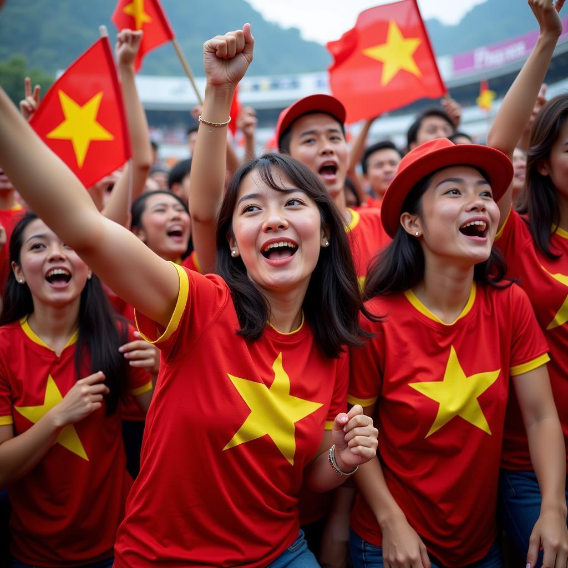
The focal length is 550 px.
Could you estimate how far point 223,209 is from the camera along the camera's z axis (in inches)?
84.0

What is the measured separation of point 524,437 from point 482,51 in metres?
44.7

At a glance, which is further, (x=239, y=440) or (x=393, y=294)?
(x=393, y=294)

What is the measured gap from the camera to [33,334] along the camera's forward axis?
2451 mm

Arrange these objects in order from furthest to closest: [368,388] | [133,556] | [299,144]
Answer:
[299,144], [368,388], [133,556]

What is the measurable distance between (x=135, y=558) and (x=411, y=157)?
1825mm

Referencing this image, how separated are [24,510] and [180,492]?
3.25ft

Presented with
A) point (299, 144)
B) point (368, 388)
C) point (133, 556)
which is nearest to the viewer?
point (133, 556)

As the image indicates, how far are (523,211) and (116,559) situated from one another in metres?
2.39

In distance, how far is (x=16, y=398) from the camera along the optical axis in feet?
7.63

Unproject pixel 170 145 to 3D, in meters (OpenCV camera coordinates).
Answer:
(-9.17, -11.17, 43.94)

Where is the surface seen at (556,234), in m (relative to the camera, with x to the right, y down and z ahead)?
(1.29, -0.23, 2.58)

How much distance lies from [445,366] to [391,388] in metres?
0.23

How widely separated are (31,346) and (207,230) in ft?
3.07

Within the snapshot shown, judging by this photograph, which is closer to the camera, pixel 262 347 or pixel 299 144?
pixel 262 347

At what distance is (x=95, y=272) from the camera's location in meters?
1.45

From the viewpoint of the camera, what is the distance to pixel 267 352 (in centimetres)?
193

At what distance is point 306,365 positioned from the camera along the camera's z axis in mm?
2041

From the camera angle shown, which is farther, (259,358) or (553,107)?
(553,107)

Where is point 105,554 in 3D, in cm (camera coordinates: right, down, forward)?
(-77, 117, 237)

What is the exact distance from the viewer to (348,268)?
2248 millimetres

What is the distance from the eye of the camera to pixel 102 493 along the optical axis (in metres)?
2.38

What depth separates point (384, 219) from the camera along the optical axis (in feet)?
8.13
